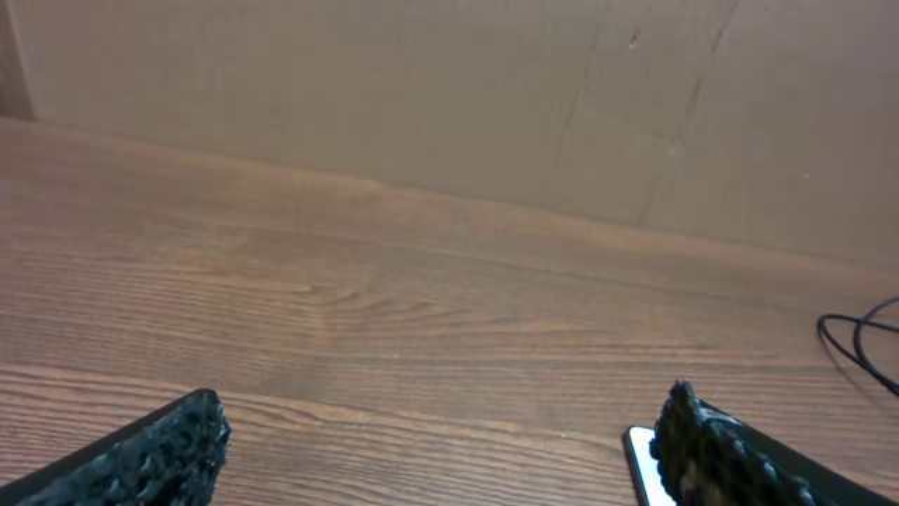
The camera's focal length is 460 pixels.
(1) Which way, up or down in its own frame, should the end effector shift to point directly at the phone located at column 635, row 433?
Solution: Down.
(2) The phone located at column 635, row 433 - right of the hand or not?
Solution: Yes.
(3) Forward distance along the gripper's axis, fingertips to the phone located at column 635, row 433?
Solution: 15.2 cm.
